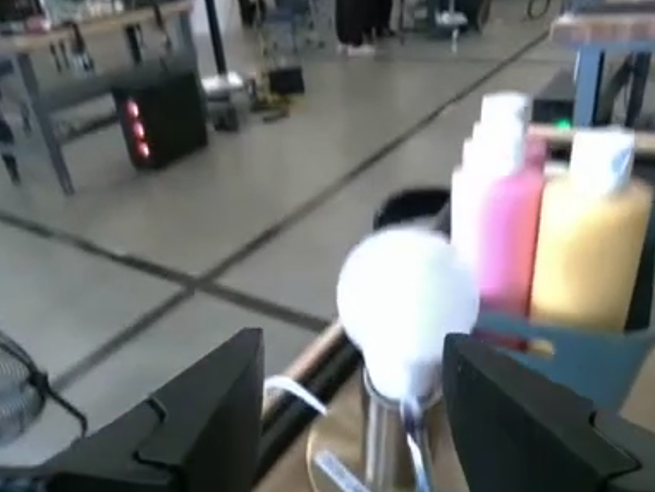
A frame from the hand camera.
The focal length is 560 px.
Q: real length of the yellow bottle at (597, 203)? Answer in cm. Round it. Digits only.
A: 10
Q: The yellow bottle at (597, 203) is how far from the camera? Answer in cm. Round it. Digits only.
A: 26
